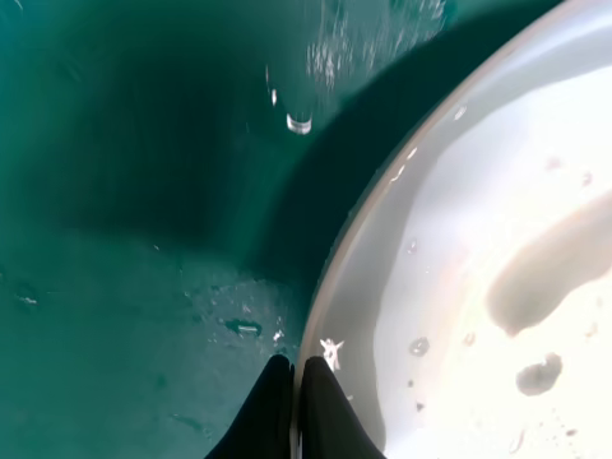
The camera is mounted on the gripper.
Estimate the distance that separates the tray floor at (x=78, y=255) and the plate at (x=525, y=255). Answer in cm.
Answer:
11.9 cm
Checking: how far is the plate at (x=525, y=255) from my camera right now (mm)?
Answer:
113 mm
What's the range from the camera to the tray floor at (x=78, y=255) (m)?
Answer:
0.106 m
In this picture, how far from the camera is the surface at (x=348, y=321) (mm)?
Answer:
111 mm
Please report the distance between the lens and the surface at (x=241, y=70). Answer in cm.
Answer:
9.6 cm
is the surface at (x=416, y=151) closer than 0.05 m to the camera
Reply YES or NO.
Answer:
NO
